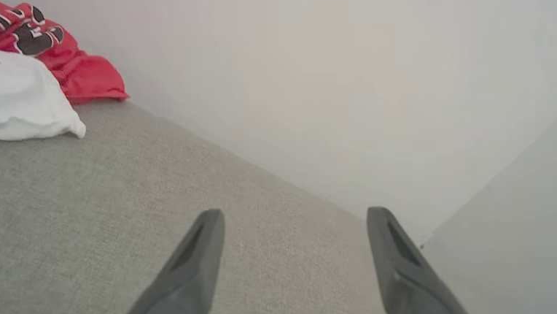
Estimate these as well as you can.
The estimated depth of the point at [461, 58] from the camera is 23.1 inches.
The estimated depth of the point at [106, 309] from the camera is 8.2 inches.
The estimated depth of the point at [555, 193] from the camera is 29.6 inches.
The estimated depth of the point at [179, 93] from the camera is 23.2 inches.
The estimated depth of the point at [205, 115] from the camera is 24.2 inches.
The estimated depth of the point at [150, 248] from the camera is 10.1 inches.
